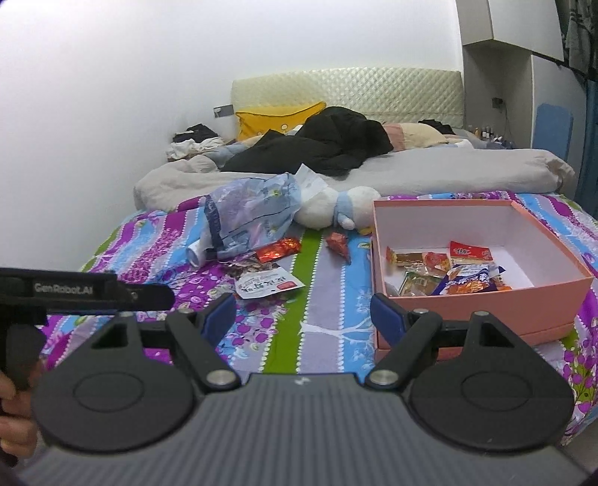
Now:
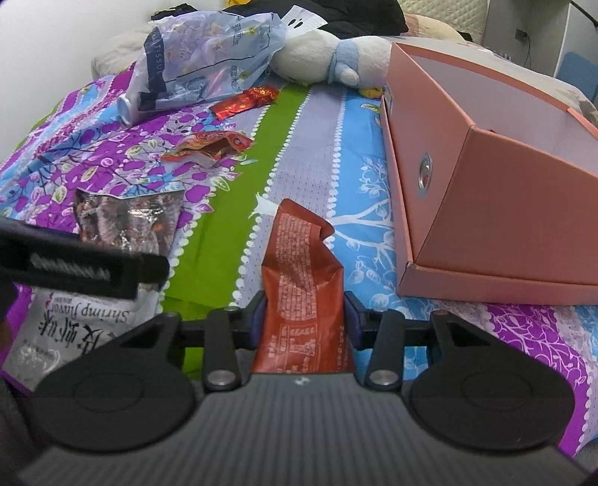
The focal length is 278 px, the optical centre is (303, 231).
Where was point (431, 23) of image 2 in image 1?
[413, 129]
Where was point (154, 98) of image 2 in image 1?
[215, 250]
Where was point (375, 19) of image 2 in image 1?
[366, 144]
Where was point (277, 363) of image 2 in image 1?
hidden
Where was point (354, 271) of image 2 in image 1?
[353, 356]
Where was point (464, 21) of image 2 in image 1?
[445, 108]
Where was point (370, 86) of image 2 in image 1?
[363, 226]
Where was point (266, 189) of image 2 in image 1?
[304, 317]
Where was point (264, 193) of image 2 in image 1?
[303, 320]
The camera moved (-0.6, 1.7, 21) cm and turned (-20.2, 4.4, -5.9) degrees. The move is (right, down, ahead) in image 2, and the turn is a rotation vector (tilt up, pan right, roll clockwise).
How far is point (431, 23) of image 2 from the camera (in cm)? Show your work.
Match in image 1: (413, 129)
Lens distortion: too large to triangulate
Depth ≈ 84.5 cm
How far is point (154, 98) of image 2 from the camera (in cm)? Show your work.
Match in image 1: (215, 250)
Lens distortion: too large to triangulate
Depth ≈ 33.6 cm
